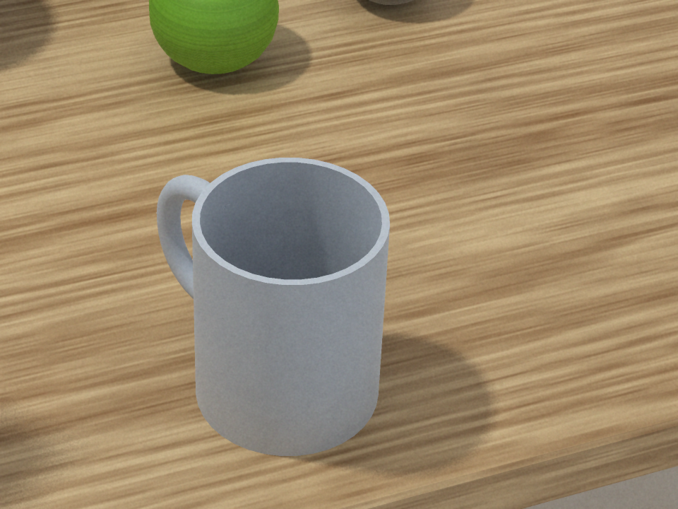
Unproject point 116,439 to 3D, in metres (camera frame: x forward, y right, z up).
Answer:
(0.752, -0.089, -0.074)

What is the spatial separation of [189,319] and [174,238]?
1.73 inches

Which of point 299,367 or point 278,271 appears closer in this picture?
point 299,367

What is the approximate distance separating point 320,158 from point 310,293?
209 mm

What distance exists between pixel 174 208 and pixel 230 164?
12.3cm

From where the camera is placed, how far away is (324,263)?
2.536 feet

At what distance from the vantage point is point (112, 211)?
0.86 m

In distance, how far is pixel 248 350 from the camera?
714 millimetres

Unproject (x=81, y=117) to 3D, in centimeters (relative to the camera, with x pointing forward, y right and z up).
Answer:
(91.0, -12.4, 6.6)

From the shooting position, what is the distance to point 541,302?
2.695 ft

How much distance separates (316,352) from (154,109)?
0.804ft

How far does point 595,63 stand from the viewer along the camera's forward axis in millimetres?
959

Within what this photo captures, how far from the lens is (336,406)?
737 mm

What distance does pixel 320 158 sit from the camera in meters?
0.89

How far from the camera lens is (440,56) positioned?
0.96m

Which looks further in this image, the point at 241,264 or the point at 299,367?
the point at 241,264

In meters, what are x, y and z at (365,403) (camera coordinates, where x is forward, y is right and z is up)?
(0.752, 0.011, -0.059)

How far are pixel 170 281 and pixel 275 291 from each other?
0.467 ft

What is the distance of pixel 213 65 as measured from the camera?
0.92m

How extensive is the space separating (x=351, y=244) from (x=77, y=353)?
127mm
